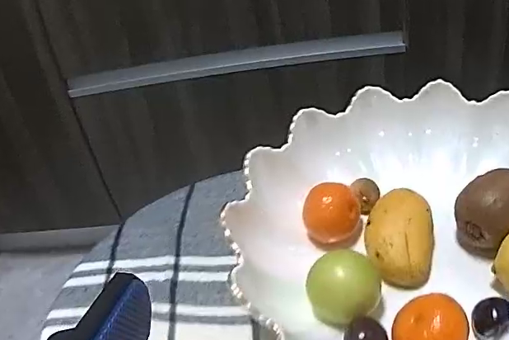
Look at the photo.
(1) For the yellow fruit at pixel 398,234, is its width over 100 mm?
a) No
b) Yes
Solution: a) No
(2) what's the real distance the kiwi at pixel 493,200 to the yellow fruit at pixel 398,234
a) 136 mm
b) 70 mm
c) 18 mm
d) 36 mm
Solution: b) 70 mm
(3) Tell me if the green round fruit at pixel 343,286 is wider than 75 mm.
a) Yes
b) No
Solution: b) No
